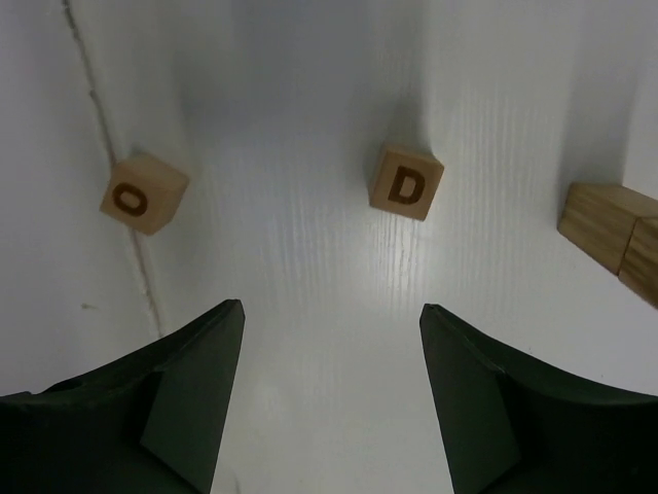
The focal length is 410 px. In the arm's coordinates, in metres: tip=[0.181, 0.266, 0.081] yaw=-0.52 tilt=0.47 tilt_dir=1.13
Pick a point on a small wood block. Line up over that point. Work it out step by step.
Small wood block: at (638, 273)
Spot straight below the gripper: (336, 227)
Offset right in the image ≈ 0.128 m
Offset up in the image ≈ 0.005 m, ignoring height (the point only appears below the landing spot because of the viewpoint)
Image right, in the arm's axes = (cos(yaw), sin(yaw)) = (cos(-0.52), sin(-0.52)) = (0.868, -0.497)
Image up, in the arm's axes = (-sin(yaw), cos(yaw)) = (0.497, 0.868)
Move = offset right × image right + offset up × image up = 0.128 × (0.868, -0.497) + 0.005 × (0.497, 0.868) = (0.114, -0.059) m
Goal = tip + move = (0.181, 0.266) + (0.114, -0.059) = (0.295, 0.207) m
Length of the move = √(0.114² + (-0.059)²) = 0.128 m
Lined up before the move (within 0.02 m)? 0.128 ≥ 0.02, so no
